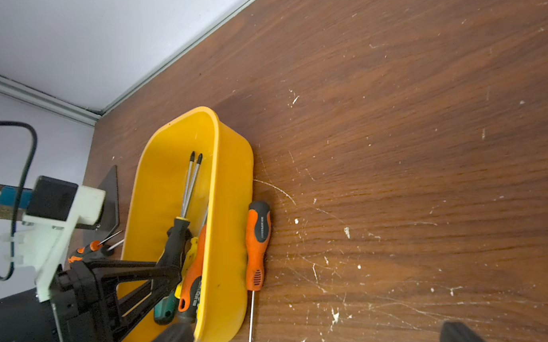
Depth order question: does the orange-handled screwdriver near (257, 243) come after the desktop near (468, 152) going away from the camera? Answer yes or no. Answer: Yes.
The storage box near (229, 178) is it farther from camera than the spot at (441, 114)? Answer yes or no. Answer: Yes.
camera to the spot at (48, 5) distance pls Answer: Approx. 0.511m.
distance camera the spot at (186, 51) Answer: Approx. 0.563m.
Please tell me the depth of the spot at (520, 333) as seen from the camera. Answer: Approx. 0.141m.
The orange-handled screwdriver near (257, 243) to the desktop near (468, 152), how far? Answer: Approx. 0.201m.
